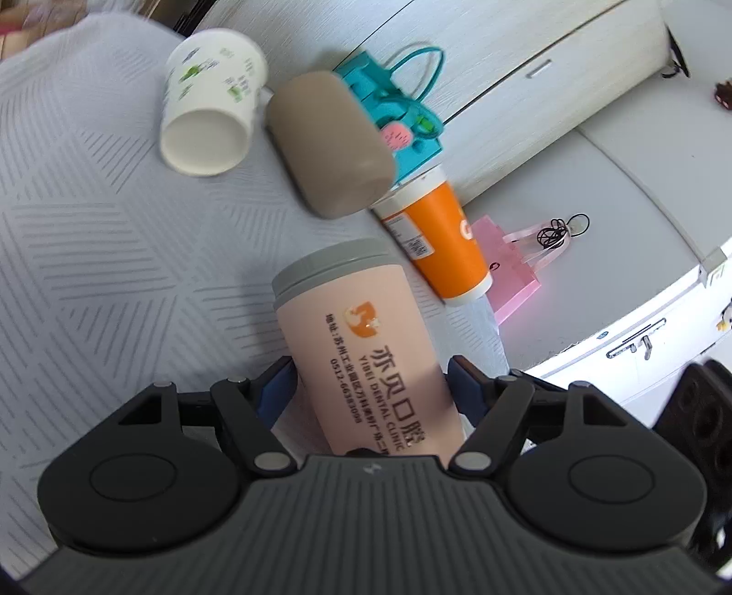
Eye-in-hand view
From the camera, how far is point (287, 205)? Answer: Around 23.2 cm.
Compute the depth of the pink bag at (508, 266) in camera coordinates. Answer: Looks like 92.5 cm.
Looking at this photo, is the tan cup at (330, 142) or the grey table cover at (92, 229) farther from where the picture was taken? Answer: The tan cup is deeper.
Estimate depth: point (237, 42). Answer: 16.0 cm or so.
